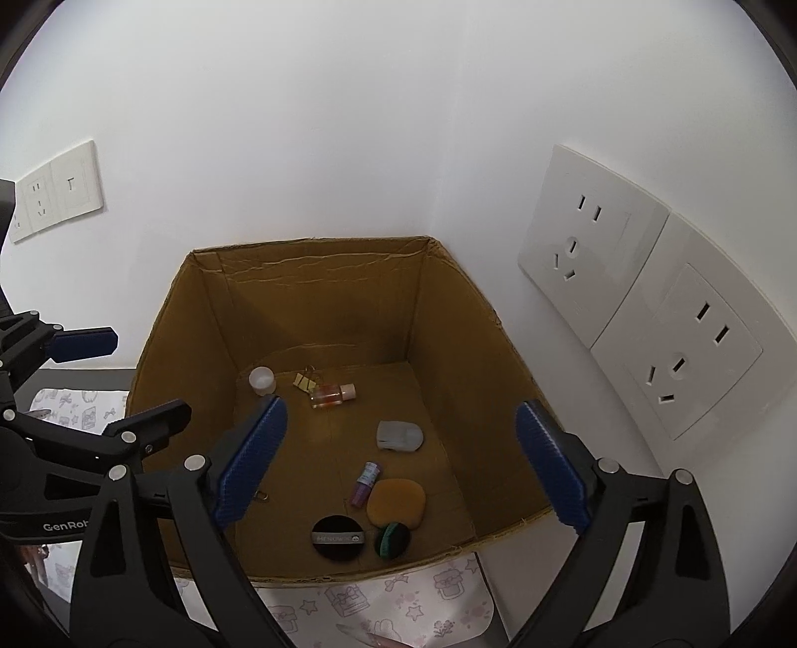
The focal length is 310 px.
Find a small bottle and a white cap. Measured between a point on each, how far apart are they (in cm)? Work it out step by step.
Small bottle: pixel (325, 395), depth ≈ 38.0 cm
White cap: pixel (261, 379), depth ≈ 37.4 cm
Offset across the image ≈ 8.9 cm
Depth offset = 38.0 - 37.4 = 0.6 cm
Straight-line distance = sqrt(offset across the image^2 + depth offset^2) = sqrt(8.9^2 + 0.6^2) = 8.9 cm
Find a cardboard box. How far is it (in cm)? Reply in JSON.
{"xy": [386, 316], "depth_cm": 39.9}
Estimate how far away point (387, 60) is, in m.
0.22
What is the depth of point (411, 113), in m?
0.26
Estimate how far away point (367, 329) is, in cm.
40.8
